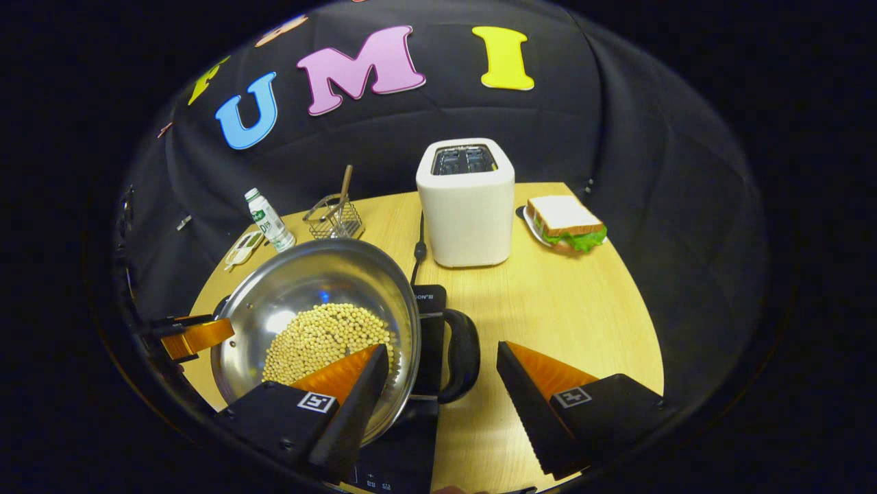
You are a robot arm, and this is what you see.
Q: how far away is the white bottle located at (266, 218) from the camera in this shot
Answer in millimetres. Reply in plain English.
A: The white bottle located at (266, 218) sits 402 millimetres from the camera.
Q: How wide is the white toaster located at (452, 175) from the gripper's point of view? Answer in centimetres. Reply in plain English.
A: The white toaster located at (452, 175) is roughly 11.6 centimetres across.
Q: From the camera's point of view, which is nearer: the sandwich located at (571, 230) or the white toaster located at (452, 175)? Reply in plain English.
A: Comparing the sandwich located at (571, 230) and the white toaster located at (452, 175), the smaller distance from the camera belongs to the white toaster.
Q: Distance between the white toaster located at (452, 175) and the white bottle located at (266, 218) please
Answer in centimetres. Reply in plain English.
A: In the real scene, the white toaster located at (452, 175) and the white bottle located at (266, 218) are separated by 46.1 centimetres, point to point.
